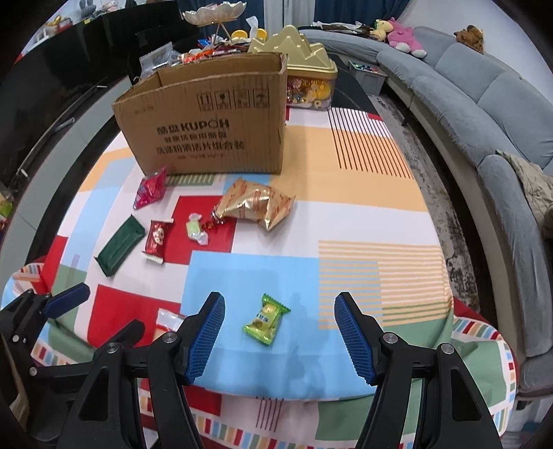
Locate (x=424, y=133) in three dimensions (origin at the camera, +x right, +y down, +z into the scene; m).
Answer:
(0.972, -0.704, 1.059)

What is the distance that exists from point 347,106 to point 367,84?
129.4 cm

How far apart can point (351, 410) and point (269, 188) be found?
26.5cm

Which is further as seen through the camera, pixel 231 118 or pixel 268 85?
pixel 231 118

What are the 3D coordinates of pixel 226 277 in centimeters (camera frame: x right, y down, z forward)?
(-5.9, 4.4, 22.7)

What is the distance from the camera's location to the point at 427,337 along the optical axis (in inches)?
7.32

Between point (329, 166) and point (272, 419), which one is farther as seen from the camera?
point (329, 166)

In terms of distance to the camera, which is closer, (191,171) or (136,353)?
(136,353)

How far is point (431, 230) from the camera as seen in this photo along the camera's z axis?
0.841ft

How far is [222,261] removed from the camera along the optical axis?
236 millimetres

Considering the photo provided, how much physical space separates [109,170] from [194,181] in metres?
0.25

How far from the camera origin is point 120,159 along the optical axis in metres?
0.35

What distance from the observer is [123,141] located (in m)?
0.38

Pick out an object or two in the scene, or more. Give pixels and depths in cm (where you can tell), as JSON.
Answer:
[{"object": "small green sweet", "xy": [265, 319], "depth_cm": 19.2}, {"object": "box", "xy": [207, 128], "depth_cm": 22.5}, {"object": "grey sofa", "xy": [484, 104]}, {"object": "gold-lidded tin", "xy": [308, 74], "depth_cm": 32.3}]

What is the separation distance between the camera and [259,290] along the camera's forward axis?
0.724 feet

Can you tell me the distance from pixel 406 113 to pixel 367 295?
1.52m

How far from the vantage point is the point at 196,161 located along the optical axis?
0.28m

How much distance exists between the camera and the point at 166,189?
0.29 m
